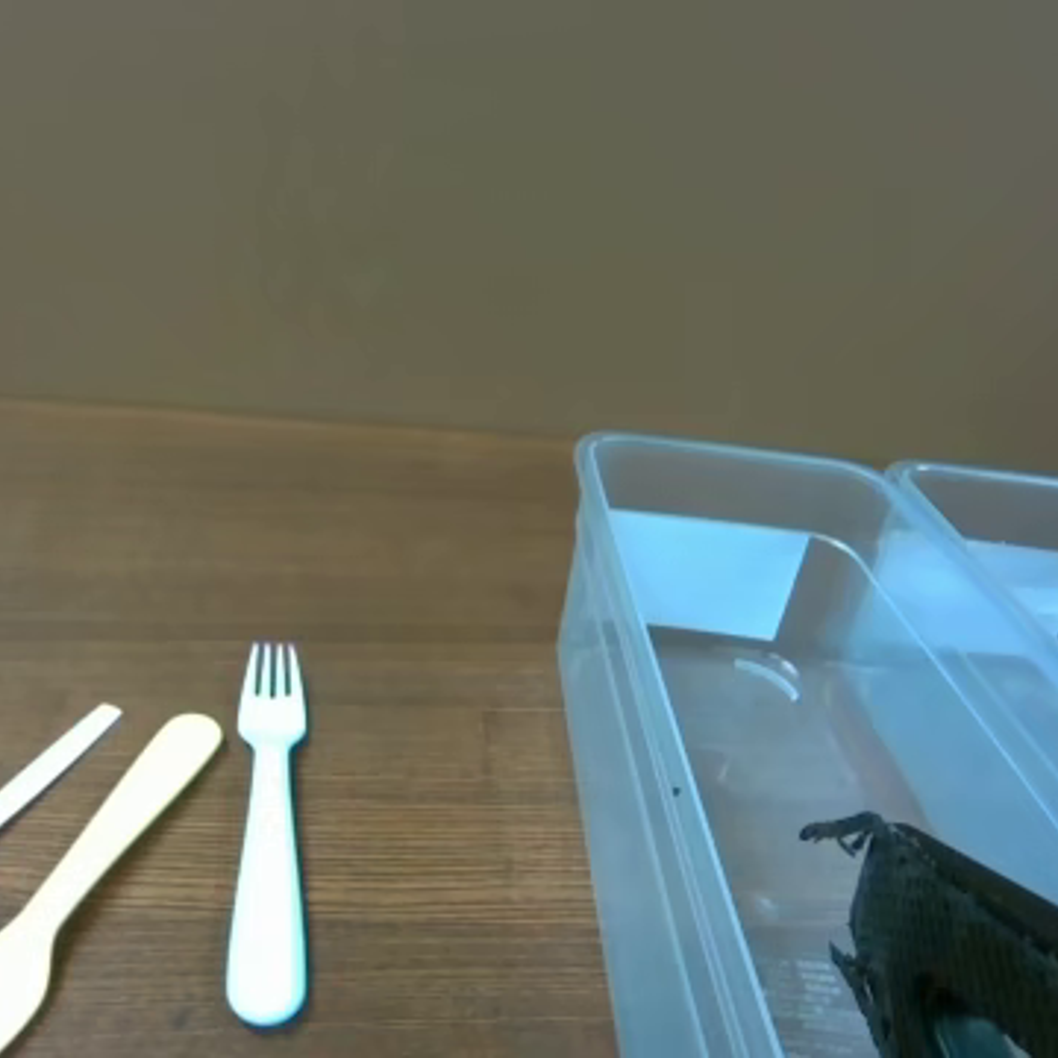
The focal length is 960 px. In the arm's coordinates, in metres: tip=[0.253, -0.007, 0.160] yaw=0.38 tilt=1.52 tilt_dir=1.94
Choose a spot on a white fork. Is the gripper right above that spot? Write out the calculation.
White fork: pixel (268, 897)
Where the gripper would land: below the image
Error right in the image ~ -0.021 m
Error up in the image ~ 0.133 m
Image right, in the arm's axes = (cos(yaw), sin(yaw)) = (cos(0.38), sin(0.38)) = (0.929, 0.371)
Image up, in the arm's axes = (-sin(yaw), cos(yaw)) = (-0.371, 0.929)
Move = error right * image right + error up * image up = -0.021 * (0.929, 0.371) + 0.133 * (-0.371, 0.929) = (-0.069, 0.116) m
Target = tip + move = (0.253, -0.007) + (-0.069, 0.116) = (0.184, 0.109) m
Length of the move = sqrt((-0.069)**2 + 0.116**2) = 0.135 m
Lined up (within 0.02 m)? 0.135 >= 0.02, so no
